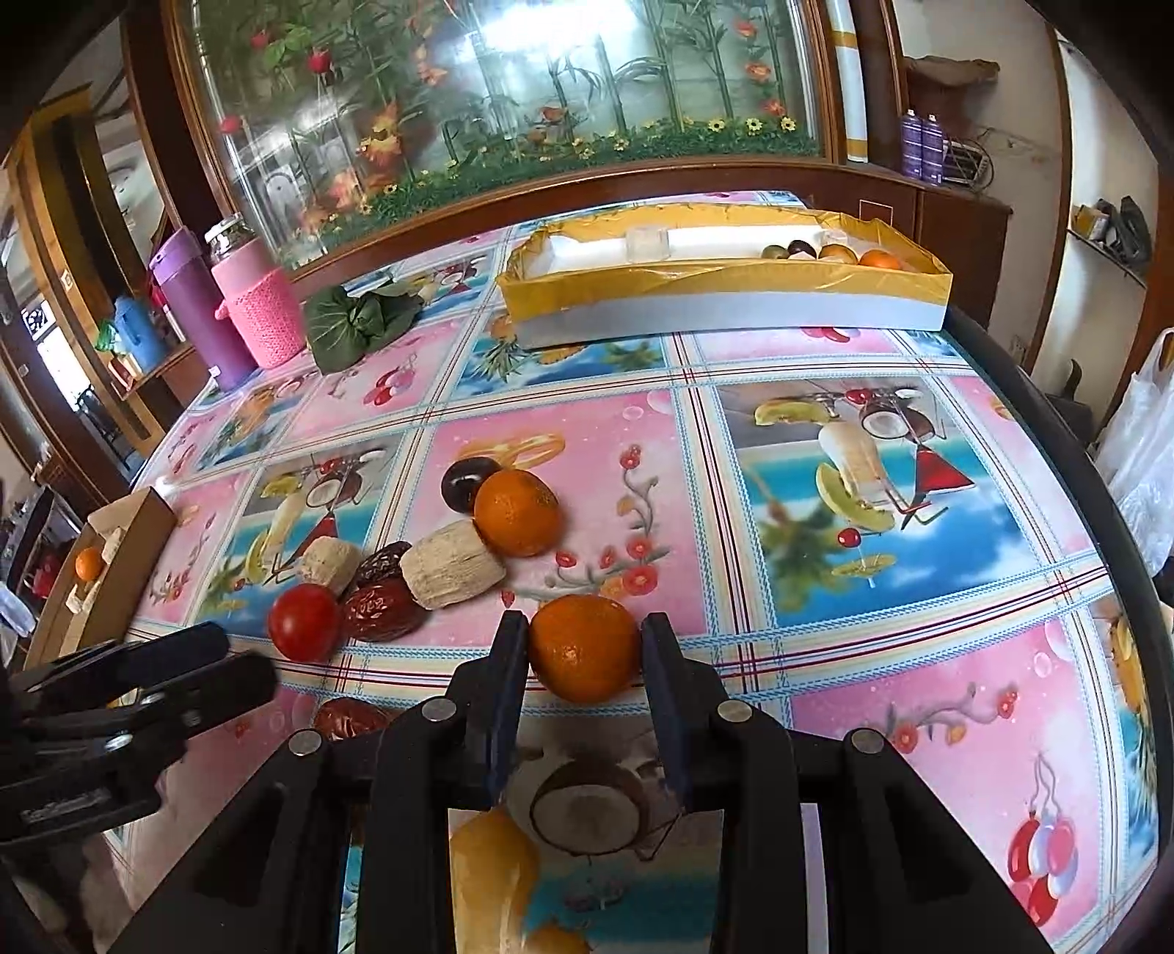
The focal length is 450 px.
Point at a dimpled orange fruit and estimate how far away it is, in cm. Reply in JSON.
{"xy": [585, 641], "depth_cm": 11.0}
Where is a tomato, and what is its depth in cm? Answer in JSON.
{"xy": [303, 621], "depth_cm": 14.3}
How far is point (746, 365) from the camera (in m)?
0.22
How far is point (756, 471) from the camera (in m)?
0.17
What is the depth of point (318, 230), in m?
1.04
